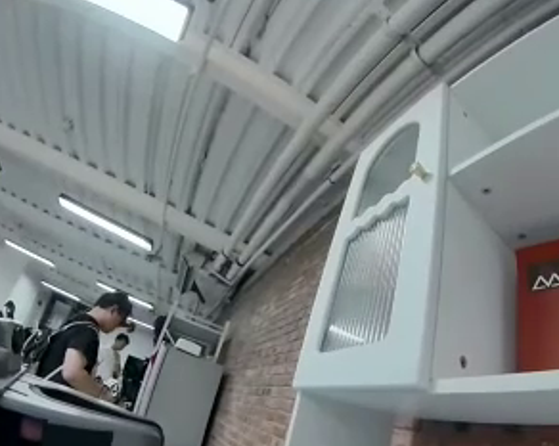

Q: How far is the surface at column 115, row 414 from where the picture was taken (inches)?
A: 5.7 in
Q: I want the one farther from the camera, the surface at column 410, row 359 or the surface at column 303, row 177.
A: the surface at column 303, row 177
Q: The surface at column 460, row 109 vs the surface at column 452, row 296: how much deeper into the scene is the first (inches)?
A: 10.7 in
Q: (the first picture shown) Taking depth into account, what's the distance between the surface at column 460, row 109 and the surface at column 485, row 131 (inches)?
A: 3.6 in
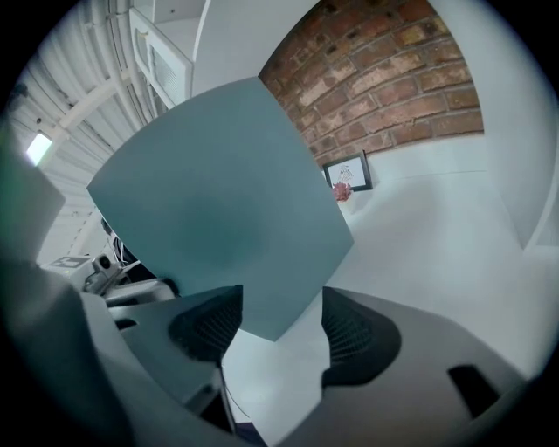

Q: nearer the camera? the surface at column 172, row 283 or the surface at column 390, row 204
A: the surface at column 172, row 283
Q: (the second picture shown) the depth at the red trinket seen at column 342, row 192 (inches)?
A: 11.7 in
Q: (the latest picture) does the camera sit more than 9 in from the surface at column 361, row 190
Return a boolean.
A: true
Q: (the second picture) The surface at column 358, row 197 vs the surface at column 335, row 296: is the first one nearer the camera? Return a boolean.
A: false
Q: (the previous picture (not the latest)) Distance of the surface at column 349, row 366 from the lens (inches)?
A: 13.0 in
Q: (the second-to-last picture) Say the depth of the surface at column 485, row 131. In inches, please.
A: 22.9 in
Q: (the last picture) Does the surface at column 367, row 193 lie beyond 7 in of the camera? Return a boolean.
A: true
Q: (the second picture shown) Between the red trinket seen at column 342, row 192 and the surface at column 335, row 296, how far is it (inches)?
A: 10.9 in
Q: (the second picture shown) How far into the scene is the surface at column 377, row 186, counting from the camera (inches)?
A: 12.9 in
